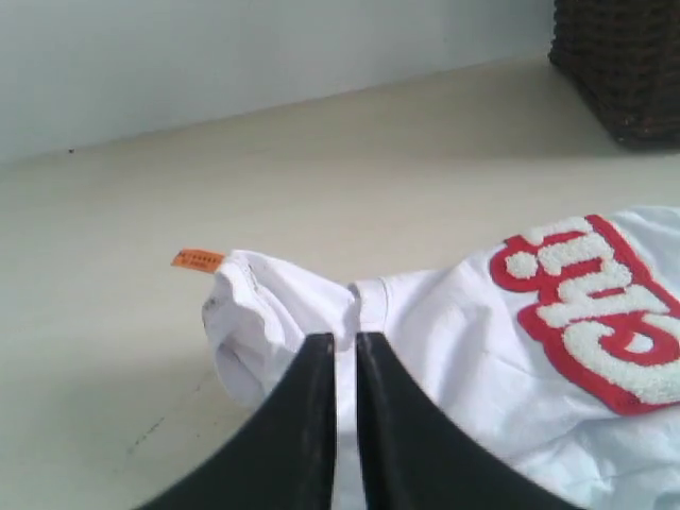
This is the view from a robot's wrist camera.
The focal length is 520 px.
Checking: how far is the T-shirt near <468, 362> from my camera right now? roughly 27.2 centimeters
For this image, determine the depth of the spot at <538, 274>. roughly 32.2 centimeters
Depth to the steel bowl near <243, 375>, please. I don't see the steel bowl anywhere in the frame.
Find the depth of the spot at <624, 298>. roughly 29.6 centimeters
